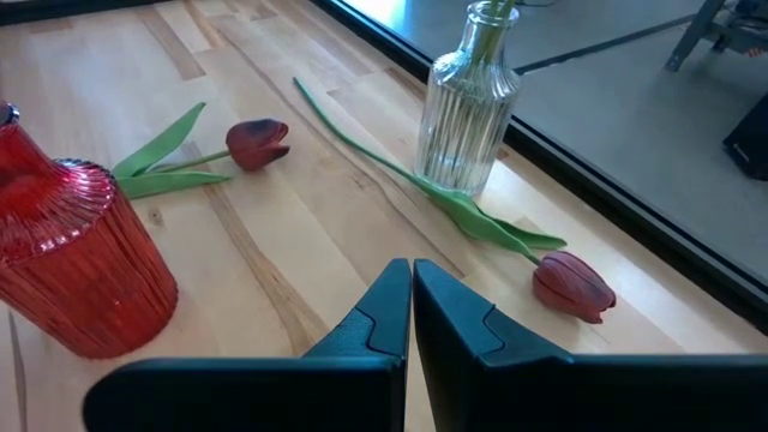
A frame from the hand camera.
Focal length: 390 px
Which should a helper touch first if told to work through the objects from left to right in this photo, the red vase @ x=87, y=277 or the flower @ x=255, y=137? The red vase
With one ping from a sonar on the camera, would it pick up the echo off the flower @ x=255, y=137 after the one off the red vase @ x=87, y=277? Yes
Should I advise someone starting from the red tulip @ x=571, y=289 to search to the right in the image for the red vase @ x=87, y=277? No
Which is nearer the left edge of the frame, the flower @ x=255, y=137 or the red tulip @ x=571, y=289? The flower
